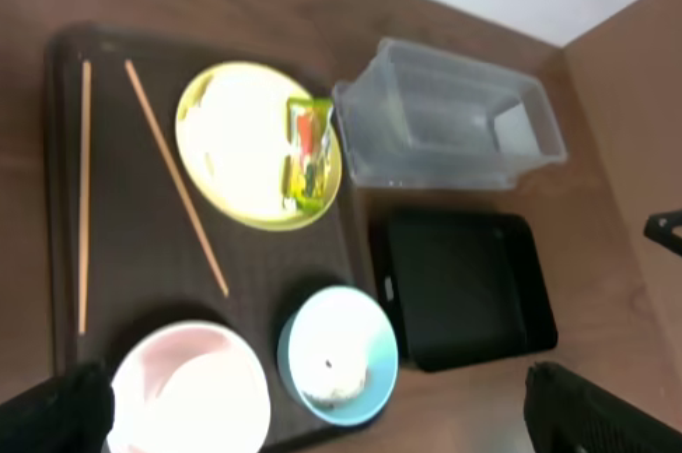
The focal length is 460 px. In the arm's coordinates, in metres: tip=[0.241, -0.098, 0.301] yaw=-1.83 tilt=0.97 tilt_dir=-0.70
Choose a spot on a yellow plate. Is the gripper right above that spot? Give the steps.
Yellow plate: at (233, 143)
Spot straight below the gripper: (95, 400)
Error right in the picture ≈ 0.086 m
Error up in the picture ≈ 0.248 m
Picture right, in the arm's axes = (cos(yaw), sin(yaw)) = (cos(-1.83), sin(-1.83)) = (-0.256, -0.967)
Picture up, in the arm's axes = (-sin(yaw), cos(yaw)) = (0.967, -0.256)
Move = error right × picture right + error up × picture up = 0.086 × (-0.256, -0.967) + 0.248 × (0.967, -0.256) = (0.218, -0.147) m
New position = tip + move = (0.241, -0.098) + (0.218, -0.147) = (0.459, -0.245) m
Distance to move = √(0.218² + (-0.147)²) = 0.263 m
Lined up (within 0.02 m)? 0.263 ≥ 0.02, so no
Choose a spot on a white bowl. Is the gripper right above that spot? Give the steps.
White bowl: at (192, 411)
Spot straight below the gripper: (95, 400)
Error right in the picture ≈ 0.073 m
Error up in the picture ≈ -0.006 m
Picture right, in the arm's axes = (cos(yaw), sin(yaw)) = (cos(-1.83), sin(-1.83)) = (-0.256, -0.967)
Picture up, in the arm's axes = (-sin(yaw), cos(yaw)) = (0.967, -0.256)
Move = error right × picture right + error up × picture up = 0.073 × (-0.256, -0.967) + (-0.006) × (0.967, -0.256) = (-0.024, -0.069) m
New position = tip + move = (0.241, -0.098) + (-0.024, -0.069) = (0.217, -0.167) m
Distance to move = √((-0.024)² + (-0.069)²) = 0.073 m
Lined up (within 0.02 m)? 0.073 ≥ 0.02, so no
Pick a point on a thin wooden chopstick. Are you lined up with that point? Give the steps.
Thin wooden chopstick: at (130, 69)
Spot straight below the gripper: (95, 400)
Error right in the picture ≈ -0.021 m, after correcting for the viewing angle (in raw pixels, the point is right of the landing spot)
Error up in the picture ≈ 0.294 m
Picture right, in the arm's axes = (cos(yaw), sin(yaw)) = (cos(-1.83), sin(-1.83)) = (-0.256, -0.967)
Picture up, in the arm's axes = (-sin(yaw), cos(yaw)) = (0.967, -0.256)
Move = error right × picture right + error up × picture up = -0.021 × (-0.256, -0.967) + 0.294 × (0.967, -0.256) = (0.290, -0.055) m
New position = tip + move = (0.241, -0.098) + (0.290, -0.055) = (0.531, -0.153) m
Distance to move = √(0.290² + (-0.055)²) = 0.295 m
Lined up (within 0.02 m)? 0.295 ≥ 0.02, so no
